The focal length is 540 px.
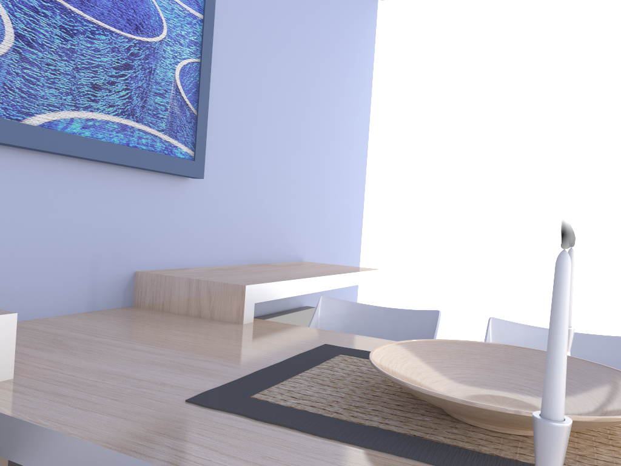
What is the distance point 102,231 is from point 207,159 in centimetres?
61

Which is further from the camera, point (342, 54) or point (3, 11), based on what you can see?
point (342, 54)

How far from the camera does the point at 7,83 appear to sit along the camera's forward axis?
4.44ft

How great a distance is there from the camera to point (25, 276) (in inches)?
59.4

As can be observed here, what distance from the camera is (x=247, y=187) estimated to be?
248cm

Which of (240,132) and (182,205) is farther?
(240,132)

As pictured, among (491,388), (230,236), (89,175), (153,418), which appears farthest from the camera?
(230,236)

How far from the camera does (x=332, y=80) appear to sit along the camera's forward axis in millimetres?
3221

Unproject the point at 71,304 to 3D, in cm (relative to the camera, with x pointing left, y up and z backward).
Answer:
(73, -22, -165)

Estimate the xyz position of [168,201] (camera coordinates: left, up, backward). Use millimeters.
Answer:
(532, 119, -2011)

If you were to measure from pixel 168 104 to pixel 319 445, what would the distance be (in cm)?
143

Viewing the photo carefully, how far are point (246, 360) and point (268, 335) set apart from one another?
0.30m

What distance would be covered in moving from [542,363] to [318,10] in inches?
96.2

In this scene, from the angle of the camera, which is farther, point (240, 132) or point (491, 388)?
point (240, 132)

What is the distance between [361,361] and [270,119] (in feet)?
5.29

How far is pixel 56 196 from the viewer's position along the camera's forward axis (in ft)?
5.19

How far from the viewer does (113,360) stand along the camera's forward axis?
3.83ft

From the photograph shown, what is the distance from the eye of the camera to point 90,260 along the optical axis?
171cm

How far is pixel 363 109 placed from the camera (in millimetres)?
3702

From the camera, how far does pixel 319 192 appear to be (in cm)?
317

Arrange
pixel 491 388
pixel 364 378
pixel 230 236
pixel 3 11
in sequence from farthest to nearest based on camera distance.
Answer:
pixel 230 236 > pixel 3 11 > pixel 364 378 > pixel 491 388

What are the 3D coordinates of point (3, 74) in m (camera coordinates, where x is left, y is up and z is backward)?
(0.77, 0.39, -1.34)

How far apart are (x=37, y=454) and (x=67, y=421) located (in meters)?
0.06
